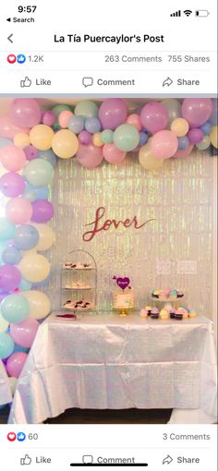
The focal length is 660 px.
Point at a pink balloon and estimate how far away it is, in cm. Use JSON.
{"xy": [197, 110], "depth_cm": 430.9}
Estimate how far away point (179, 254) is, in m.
5.651
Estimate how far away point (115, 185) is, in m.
5.630
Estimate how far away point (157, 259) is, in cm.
566.8
